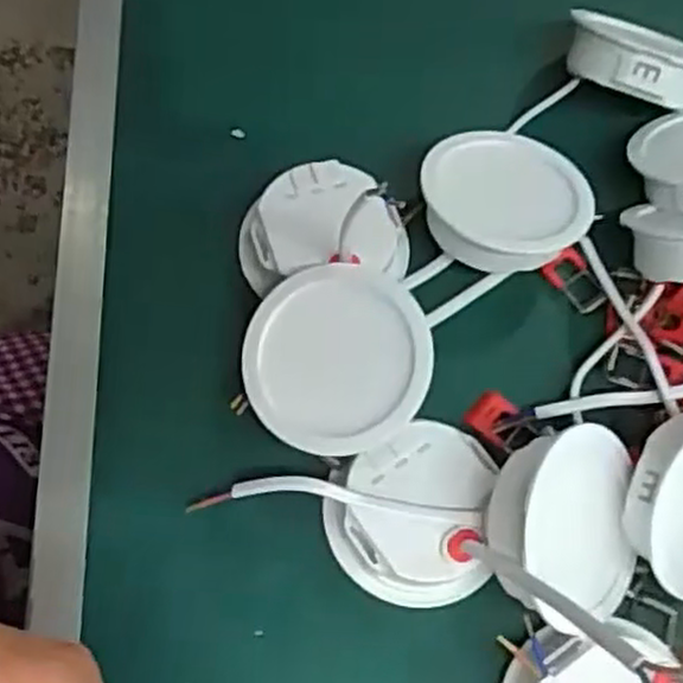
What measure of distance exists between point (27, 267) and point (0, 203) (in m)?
0.10

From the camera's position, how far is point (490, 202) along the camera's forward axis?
0.37 metres

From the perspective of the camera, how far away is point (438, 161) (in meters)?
0.38

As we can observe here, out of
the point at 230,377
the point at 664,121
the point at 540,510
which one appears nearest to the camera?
the point at 540,510

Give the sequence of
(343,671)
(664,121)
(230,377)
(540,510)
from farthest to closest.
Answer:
(664,121) → (230,377) → (343,671) → (540,510)

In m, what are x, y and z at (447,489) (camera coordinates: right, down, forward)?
(0.040, 0.056, 0.332)

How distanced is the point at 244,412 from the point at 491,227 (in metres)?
0.12

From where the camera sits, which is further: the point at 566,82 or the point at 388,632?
the point at 566,82

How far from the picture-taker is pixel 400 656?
0.33 metres

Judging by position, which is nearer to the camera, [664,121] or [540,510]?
[540,510]

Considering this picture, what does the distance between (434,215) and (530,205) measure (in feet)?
0.13

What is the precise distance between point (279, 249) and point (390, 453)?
0.10 meters

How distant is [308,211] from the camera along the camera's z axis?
374 millimetres

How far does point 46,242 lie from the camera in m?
1.24

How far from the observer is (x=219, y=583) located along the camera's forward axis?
1.077 feet

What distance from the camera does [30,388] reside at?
0.47 meters

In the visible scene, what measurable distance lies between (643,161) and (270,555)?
0.23 metres

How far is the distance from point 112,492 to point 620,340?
0.713 feet

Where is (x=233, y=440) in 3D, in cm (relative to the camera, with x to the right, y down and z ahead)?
(-4.3, 4.0, 34.8)

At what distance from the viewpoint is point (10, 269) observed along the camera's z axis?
1.23 metres

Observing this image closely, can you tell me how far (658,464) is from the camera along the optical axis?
1.022 feet

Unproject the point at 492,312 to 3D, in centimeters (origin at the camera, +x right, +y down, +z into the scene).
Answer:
(6.5, -1.2, 37.9)
